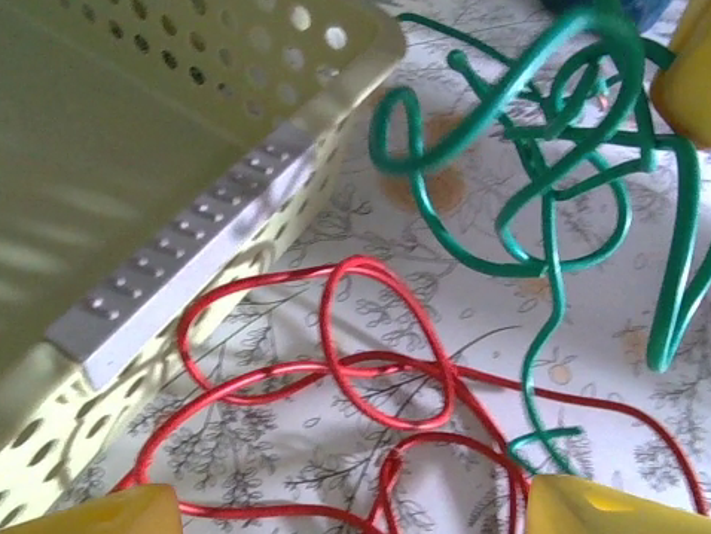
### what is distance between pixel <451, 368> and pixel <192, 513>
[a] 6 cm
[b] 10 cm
[b] 10 cm

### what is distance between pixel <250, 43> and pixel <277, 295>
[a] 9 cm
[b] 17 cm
[a] 9 cm

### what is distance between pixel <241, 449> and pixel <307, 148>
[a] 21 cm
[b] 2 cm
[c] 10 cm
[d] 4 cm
[c] 10 cm

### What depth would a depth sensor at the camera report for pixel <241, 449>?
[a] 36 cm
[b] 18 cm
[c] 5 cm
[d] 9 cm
[b] 18 cm

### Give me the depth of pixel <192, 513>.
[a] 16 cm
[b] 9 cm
[a] 16 cm

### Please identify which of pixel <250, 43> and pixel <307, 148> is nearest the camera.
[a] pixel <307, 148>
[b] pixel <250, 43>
[a] pixel <307, 148>

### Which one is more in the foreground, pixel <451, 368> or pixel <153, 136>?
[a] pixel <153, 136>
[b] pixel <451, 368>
[b] pixel <451, 368>

